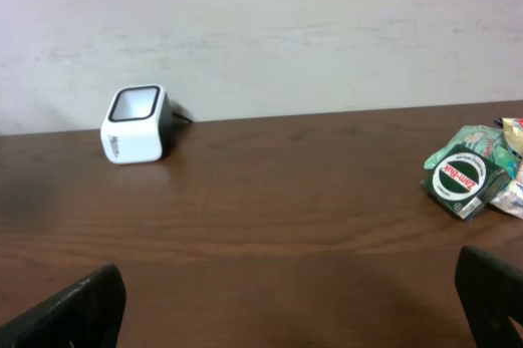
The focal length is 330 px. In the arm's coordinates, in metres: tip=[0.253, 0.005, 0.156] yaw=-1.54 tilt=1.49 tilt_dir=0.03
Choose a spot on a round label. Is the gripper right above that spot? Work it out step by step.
Round label: at (468, 178)
Spot straight below the gripper: below the picture
Offset right in the picture ≈ 0.186 m
Offset up in the picture ≈ 0.221 m
Picture right, in the arm's axes = (cos(yaw), sin(yaw)) = (cos(-1.54), sin(-1.54)) = (0.031, -1.000)
Picture up, in the arm's axes = (-sin(yaw), cos(yaw)) = (1.000, 0.031)
Move = offset right · picture right + offset up · picture up = 0.186 · (0.031, -1.000) + 0.221 · (1.000, 0.031) = (0.227, -0.179) m
Goal = tip + move = (0.253, 0.005) + (0.227, -0.179) = (0.480, -0.174) m
Length of the move = √(0.227² + (-0.179)²) = 0.289 m
Lined up (within 0.02 m)? 0.289 ≥ 0.02, so no
